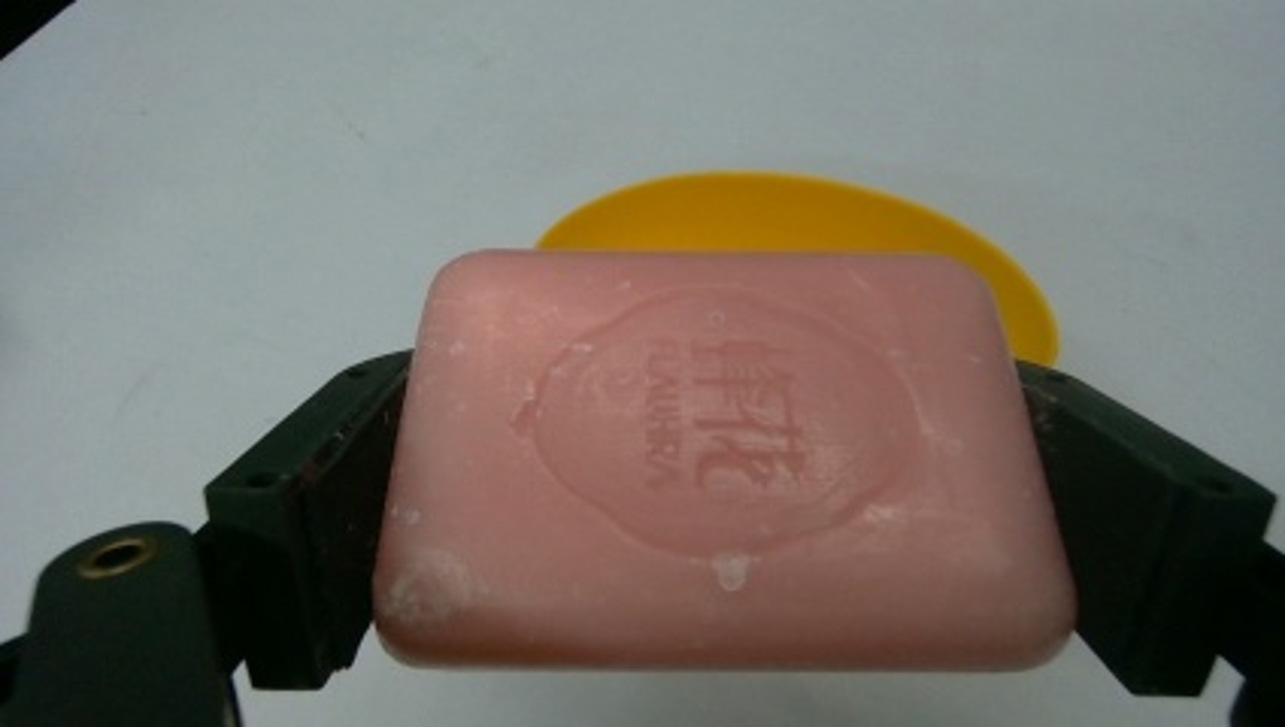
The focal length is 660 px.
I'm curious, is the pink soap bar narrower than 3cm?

No

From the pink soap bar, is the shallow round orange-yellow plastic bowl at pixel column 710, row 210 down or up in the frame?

up

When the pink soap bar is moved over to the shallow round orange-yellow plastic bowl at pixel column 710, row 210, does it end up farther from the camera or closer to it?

farther

